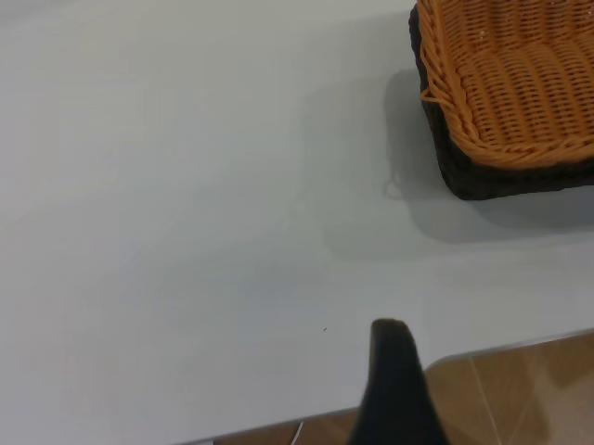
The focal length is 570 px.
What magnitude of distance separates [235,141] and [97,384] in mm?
259

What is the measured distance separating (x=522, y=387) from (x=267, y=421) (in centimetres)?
82.7

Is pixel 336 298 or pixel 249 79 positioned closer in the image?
pixel 336 298

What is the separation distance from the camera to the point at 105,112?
1.934 feet

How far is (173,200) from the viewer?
0.542 meters

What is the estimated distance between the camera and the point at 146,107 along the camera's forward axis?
1.940ft

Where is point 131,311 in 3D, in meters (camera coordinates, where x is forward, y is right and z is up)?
(0.494, -0.149, -0.071)

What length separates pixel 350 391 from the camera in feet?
1.512

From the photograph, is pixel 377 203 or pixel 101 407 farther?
pixel 377 203

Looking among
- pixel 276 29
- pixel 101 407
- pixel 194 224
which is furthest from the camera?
pixel 276 29

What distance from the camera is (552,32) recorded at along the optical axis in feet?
1.700

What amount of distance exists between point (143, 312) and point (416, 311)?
0.771ft

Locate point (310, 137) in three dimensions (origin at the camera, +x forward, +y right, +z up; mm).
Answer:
(571, 7, 93)

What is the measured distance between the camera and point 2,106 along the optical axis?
0.595m

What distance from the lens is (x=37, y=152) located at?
56.9 centimetres

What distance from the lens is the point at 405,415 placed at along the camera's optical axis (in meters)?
0.088

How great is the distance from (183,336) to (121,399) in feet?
0.222

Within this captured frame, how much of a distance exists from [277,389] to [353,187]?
20.2cm

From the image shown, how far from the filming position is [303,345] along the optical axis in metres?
0.478

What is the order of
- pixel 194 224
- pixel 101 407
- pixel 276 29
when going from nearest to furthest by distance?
pixel 101 407 < pixel 194 224 < pixel 276 29

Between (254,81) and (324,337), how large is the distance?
11.31 inches

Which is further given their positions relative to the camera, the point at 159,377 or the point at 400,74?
the point at 400,74

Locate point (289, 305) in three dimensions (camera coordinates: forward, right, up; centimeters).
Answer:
(49.4, -1.2, -6.6)
